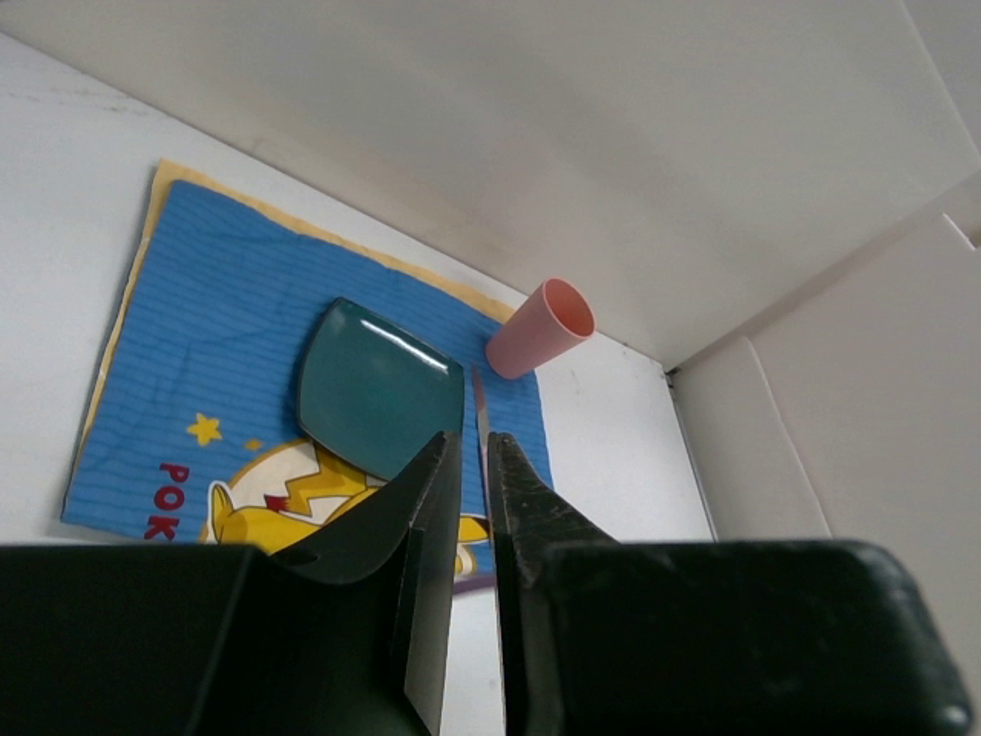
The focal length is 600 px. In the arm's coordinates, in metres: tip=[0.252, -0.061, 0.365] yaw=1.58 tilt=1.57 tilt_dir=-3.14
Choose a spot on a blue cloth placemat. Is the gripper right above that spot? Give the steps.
Blue cloth placemat: pixel (195, 436)
Where the gripper would land: (120, 687)
Error right in the picture ≈ -0.008 m (measured in the arm's xy plane; from this camera angle, the point appears right of the landing spot)
Error up in the picture ≈ 0.180 m
Picture right, in the arm's axes = (cos(yaw), sin(yaw)) = (cos(1.58), sin(1.58)) = (-0.009, 1.000)
Picture up, in the arm's axes = (-sin(yaw), cos(yaw)) = (-1.000, -0.009)
Move = error right × picture right + error up × picture up = -0.008 × (-0.009, 1.000) + 0.180 × (-1.000, -0.009) = (-0.180, -0.010) m
Goal = tip + move = (0.252, -0.061) + (-0.180, -0.010) = (0.072, -0.071) m
Length of the move = √((-0.180)² + (-0.010)²) = 0.180 m
Lined up (within 0.02 m)? 0.180 ≥ 0.02, so no
